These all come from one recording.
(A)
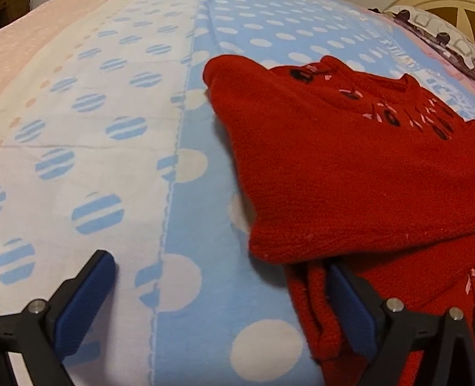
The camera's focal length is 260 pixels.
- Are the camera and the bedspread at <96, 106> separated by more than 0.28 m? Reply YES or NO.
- NO
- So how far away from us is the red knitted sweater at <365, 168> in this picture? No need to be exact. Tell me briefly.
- Estimated at 0.12 m.
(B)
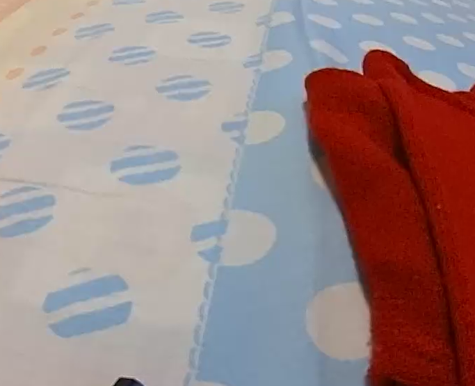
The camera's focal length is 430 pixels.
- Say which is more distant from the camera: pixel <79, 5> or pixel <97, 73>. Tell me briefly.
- Pixel <79, 5>.
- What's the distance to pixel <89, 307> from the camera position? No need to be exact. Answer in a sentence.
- It's 0.11 m away.
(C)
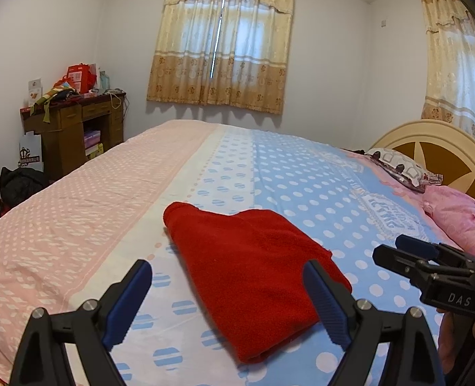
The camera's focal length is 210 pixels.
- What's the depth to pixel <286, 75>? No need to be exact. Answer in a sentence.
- The depth is 1.62 m.
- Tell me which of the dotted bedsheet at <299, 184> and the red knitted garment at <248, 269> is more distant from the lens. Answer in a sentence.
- The dotted bedsheet is further away.
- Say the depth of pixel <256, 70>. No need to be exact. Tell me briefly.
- Depth: 1.58 m.
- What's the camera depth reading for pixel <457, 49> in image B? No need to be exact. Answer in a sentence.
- The depth is 0.31 m.
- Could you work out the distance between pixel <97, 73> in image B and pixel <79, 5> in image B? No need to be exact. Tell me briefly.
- Straight line: 0.12 m.
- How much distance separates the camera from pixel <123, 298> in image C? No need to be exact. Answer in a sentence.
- Its depth is about 0.07 m.
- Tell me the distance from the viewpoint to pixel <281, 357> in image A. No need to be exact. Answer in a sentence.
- It's roughly 0.08 m from the lens.
